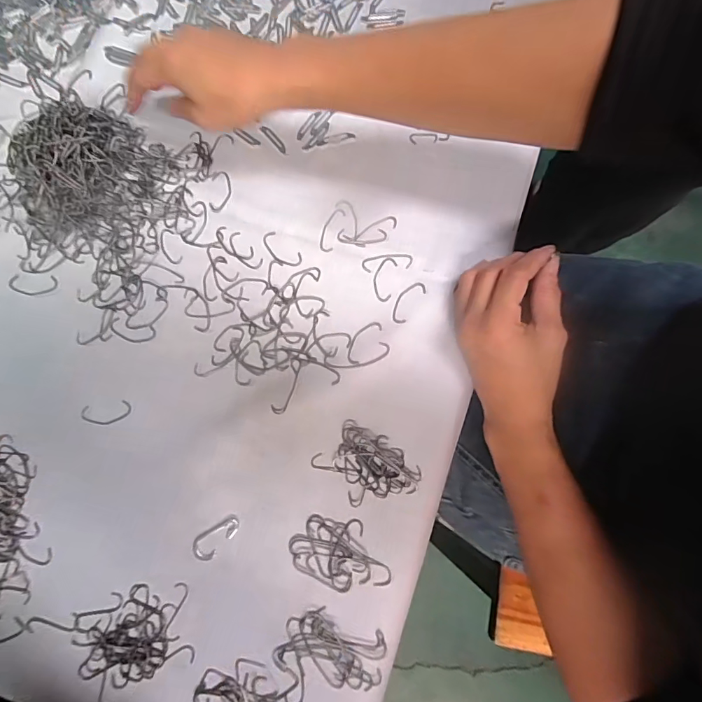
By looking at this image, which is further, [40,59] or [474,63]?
[40,59]

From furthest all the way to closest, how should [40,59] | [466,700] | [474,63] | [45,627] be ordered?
1. [466,700]
2. [40,59]
3. [45,627]
4. [474,63]

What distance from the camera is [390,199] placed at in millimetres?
372

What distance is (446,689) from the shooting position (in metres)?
1.062

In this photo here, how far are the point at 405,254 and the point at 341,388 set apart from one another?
0.407 ft

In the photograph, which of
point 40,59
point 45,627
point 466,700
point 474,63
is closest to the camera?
point 474,63

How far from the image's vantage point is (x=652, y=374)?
15.04 inches

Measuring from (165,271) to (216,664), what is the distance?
29.5 centimetres

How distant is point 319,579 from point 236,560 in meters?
0.061

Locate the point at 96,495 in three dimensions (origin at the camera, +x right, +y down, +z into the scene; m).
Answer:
(-0.194, 0.109, 0.331)

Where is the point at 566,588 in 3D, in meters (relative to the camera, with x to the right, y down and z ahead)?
(0.132, 0.145, 0.295)

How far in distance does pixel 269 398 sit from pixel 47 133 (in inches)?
10.74

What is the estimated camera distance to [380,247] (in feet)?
1.205

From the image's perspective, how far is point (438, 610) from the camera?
3.538 feet

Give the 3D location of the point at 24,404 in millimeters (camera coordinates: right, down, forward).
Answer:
(-259, 42, 335)

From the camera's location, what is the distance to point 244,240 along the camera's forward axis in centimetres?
36.2

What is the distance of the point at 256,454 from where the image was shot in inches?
13.32

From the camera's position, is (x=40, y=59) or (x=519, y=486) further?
(x=40, y=59)

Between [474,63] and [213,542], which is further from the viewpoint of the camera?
[213,542]

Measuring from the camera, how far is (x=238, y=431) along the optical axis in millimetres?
340

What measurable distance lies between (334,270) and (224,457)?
172 millimetres

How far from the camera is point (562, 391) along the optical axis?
0.396 meters

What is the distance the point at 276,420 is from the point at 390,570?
0.134 metres
